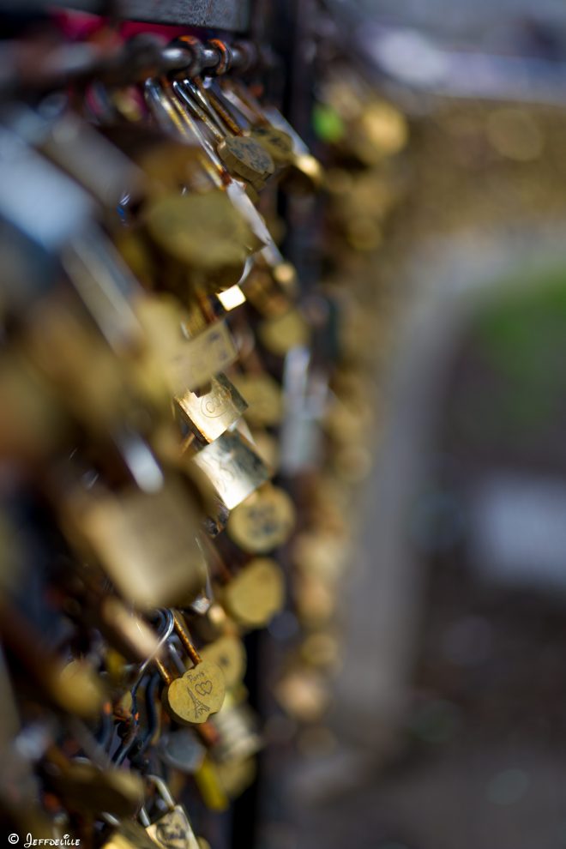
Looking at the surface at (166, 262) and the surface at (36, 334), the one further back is the surface at (166, 262).
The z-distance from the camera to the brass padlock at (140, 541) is 37 cm.
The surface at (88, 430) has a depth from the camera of 36 cm.
